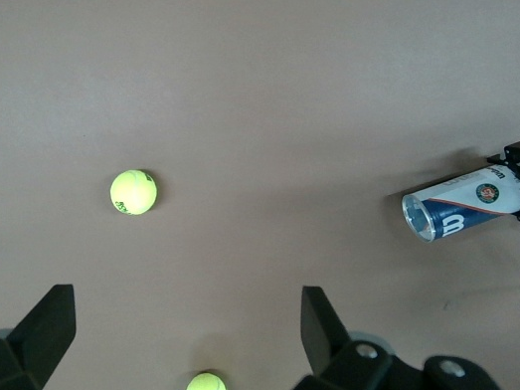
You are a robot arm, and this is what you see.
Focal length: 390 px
For the next grasp on the ball near (132, 192), shift left or shift right? Return JSON.
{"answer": "left"}
Determine if the end effector, advanced 0.2 m along its pointing direction, would still be short of the ball near (132, 192). Return JSON.
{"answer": true}
